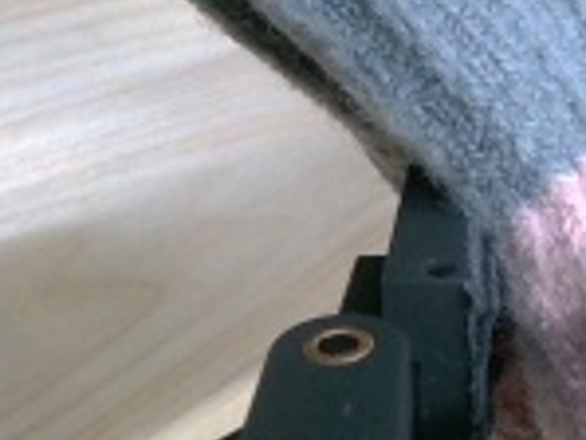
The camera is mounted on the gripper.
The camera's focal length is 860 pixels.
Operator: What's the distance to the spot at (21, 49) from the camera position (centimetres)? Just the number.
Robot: 24.1
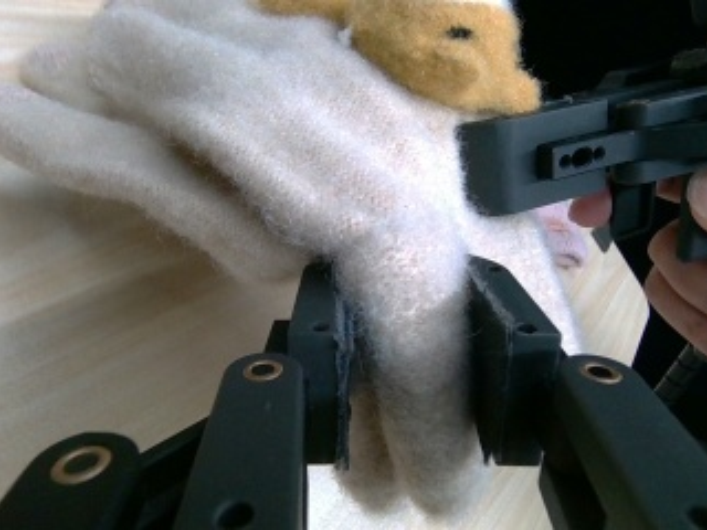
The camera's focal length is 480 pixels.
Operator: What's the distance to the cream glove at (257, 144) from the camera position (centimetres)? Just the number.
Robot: 8.7
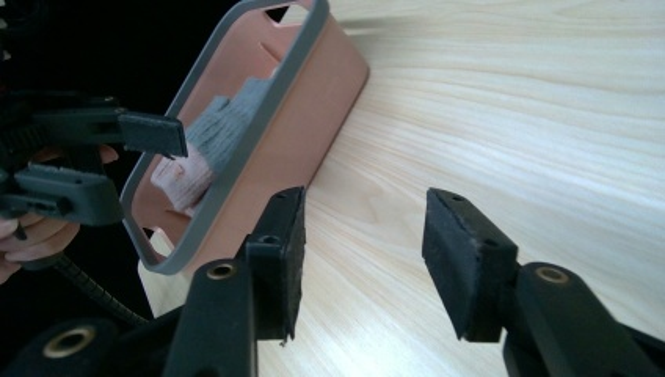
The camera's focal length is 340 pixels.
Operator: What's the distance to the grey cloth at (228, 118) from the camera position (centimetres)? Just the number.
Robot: 33.3
